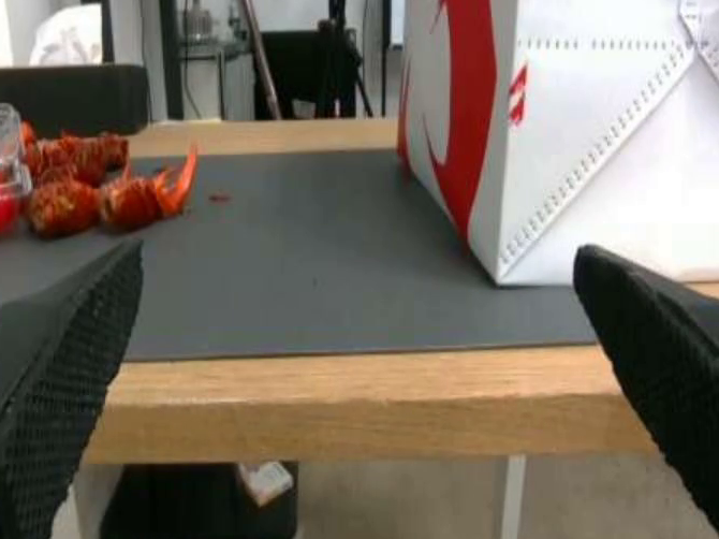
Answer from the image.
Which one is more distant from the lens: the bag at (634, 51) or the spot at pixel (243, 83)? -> spot at pixel (243, 83)
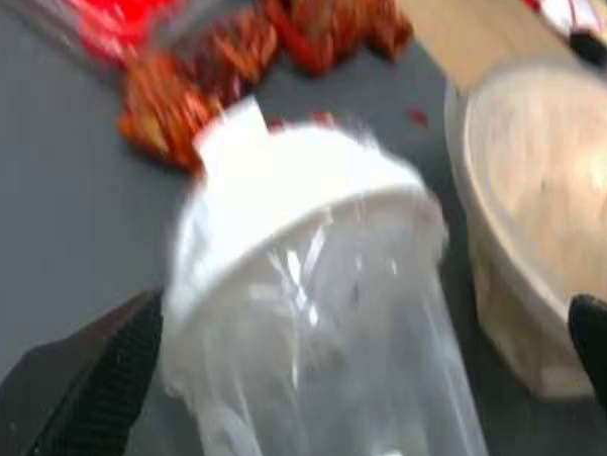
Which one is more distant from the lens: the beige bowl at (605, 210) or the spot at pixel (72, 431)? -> beige bowl at (605, 210)
